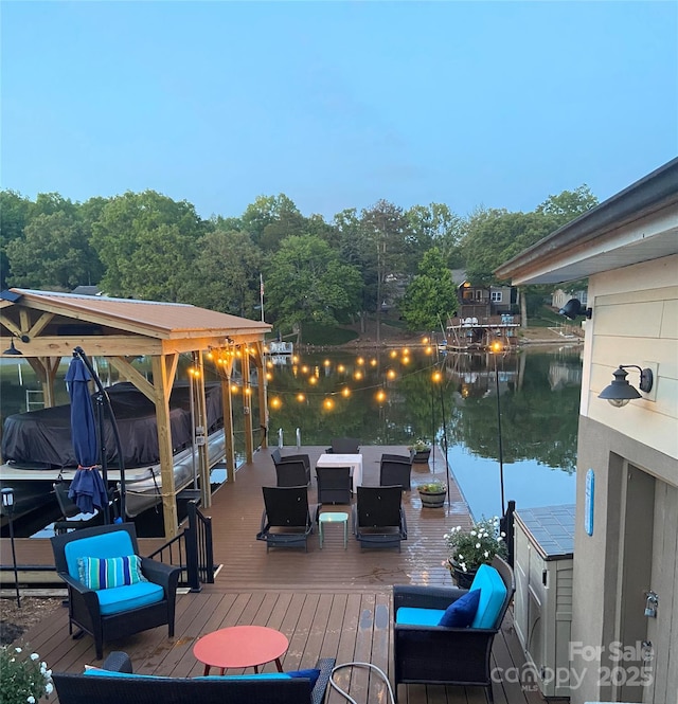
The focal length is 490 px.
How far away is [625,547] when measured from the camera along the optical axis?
2.74 metres

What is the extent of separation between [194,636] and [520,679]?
8.94ft

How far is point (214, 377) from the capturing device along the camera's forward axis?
30.4 metres

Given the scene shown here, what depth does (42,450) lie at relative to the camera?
8.09 meters

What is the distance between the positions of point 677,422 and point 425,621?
7.85ft

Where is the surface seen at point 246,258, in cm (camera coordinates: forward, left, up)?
(3812, 719, 723)

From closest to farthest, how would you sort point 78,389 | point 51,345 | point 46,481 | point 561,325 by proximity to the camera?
1. point 78,389
2. point 51,345
3. point 46,481
4. point 561,325

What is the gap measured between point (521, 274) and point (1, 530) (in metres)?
8.73

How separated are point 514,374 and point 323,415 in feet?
47.6

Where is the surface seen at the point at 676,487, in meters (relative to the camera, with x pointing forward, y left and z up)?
(2.37, -1.63, -0.65)

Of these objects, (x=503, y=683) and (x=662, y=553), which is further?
(x=503, y=683)

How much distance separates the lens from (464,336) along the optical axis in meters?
44.3

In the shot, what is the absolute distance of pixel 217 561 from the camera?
245 inches

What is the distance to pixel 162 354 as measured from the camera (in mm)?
6422

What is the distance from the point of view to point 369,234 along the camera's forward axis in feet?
148

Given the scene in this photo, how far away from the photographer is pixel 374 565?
606 centimetres

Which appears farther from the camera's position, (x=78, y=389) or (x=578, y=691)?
(x=78, y=389)

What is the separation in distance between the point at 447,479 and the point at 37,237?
44042 millimetres

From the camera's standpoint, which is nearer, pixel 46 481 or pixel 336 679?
pixel 336 679

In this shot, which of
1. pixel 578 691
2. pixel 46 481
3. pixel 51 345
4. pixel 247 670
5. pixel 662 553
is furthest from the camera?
pixel 46 481

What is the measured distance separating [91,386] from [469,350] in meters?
33.8

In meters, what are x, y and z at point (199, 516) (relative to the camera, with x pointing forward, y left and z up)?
(5.42, 1.54, -1.81)

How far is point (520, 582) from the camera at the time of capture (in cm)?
401
